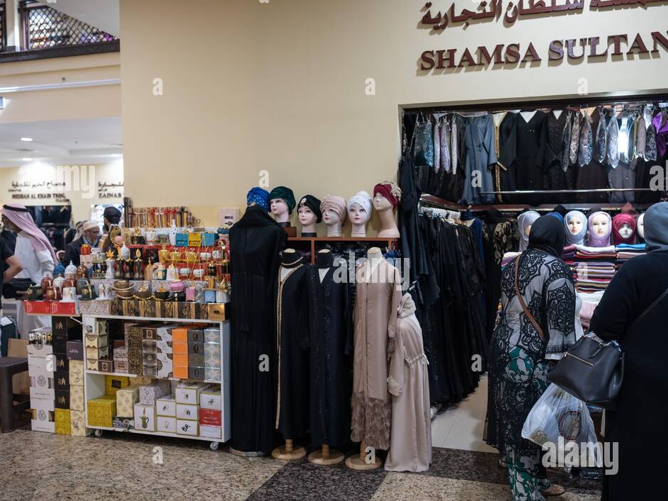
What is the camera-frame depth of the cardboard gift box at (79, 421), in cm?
468.4
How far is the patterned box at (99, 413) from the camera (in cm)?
461.3
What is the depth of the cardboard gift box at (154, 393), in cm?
455.1
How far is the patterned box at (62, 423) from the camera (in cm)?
471.9
